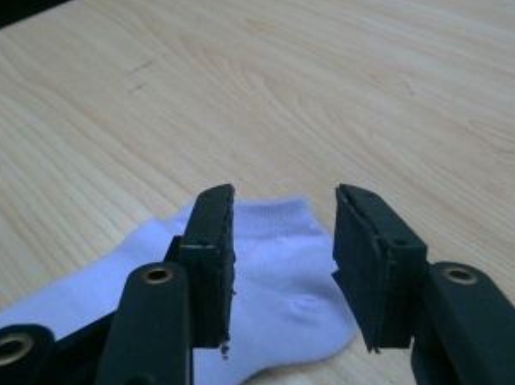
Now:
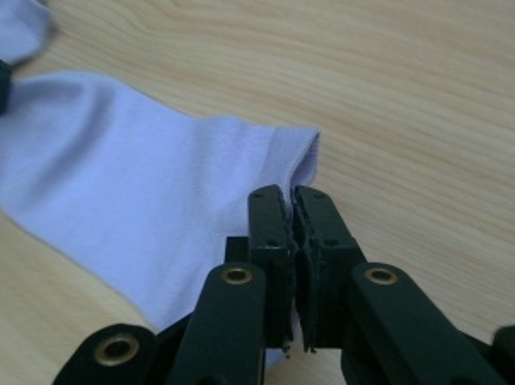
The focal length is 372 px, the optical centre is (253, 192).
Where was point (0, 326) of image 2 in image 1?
out of view
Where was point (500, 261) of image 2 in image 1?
out of view
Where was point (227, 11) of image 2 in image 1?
out of view
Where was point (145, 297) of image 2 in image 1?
out of view
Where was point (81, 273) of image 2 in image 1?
out of view
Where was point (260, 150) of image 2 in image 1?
out of view
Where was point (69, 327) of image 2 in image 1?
out of view
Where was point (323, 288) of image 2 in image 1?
on the gripper
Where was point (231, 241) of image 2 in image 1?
on the gripper
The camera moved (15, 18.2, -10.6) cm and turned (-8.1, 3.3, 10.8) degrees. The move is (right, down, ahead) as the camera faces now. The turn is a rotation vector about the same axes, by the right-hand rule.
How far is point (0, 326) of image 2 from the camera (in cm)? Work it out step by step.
Match in image 1: out of view, so can't triangulate
Depth: about 14.1 cm
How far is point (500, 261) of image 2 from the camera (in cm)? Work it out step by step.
Match in image 1: out of view, so can't triangulate
Depth: about 13.3 cm
